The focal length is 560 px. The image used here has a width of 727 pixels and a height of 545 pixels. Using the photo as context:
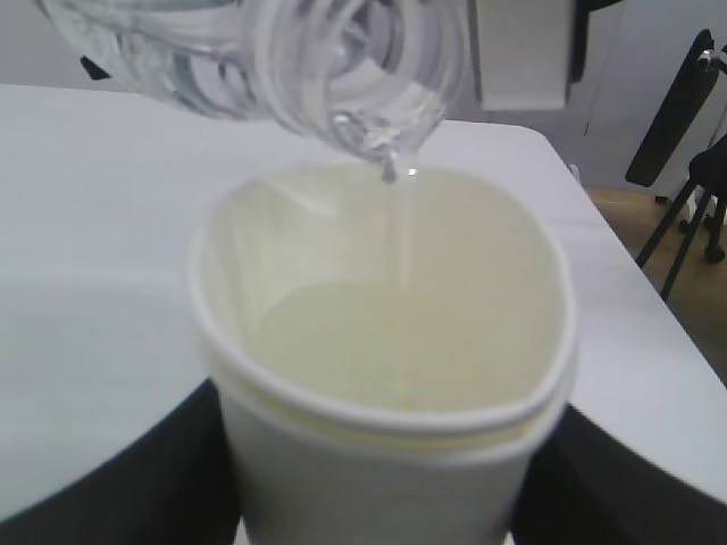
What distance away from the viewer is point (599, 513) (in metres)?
0.067

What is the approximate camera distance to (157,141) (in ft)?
1.439

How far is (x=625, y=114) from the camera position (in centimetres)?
168.9

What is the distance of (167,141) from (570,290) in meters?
0.317

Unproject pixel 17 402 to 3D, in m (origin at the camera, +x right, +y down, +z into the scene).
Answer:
(-0.139, 0.060, 0.227)

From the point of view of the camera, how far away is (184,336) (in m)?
0.267

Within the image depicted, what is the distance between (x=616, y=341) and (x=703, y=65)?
111.9cm

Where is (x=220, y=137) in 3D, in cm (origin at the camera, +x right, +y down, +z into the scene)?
(-11.6, -9.4, 45.5)

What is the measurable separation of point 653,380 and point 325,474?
0.244 meters

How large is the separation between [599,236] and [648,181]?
3.406 ft

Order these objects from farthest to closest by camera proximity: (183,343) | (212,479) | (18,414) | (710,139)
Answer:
(710,139) > (183,343) > (18,414) > (212,479)

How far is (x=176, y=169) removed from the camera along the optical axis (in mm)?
404

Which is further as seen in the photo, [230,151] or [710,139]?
[710,139]

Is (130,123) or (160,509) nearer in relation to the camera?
(160,509)

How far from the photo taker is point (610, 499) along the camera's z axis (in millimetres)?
70

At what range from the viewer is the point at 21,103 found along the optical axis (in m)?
0.471

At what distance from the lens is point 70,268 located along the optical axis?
0.300 m
